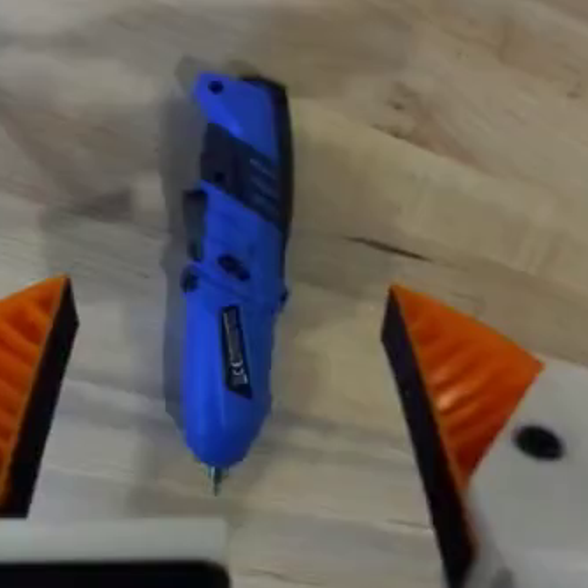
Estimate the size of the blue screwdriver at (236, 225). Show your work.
Actual size: about 19.4 cm
Opposite edges: (231, 466), (240, 80)
Size in the image = sqrt((240 - 231)^2 + (466 - 80)^2) = 386 px
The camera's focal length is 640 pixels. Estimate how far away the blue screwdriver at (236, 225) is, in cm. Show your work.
Depth = focal length * actual size / size in the image = 640 * 19.4 / 386 = 32.2 cm
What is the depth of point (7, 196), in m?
0.313
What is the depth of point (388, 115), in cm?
34.1
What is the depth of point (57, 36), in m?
0.297
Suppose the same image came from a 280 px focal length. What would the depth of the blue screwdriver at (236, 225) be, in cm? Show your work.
Depth = focal length * actual size / size in the image = 280 * 19.4 / 386 = 14.1 cm
